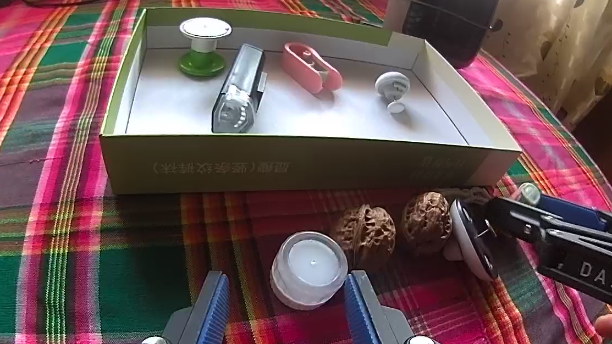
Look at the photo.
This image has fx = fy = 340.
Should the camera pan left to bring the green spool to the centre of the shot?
Yes

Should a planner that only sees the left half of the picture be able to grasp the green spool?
Yes

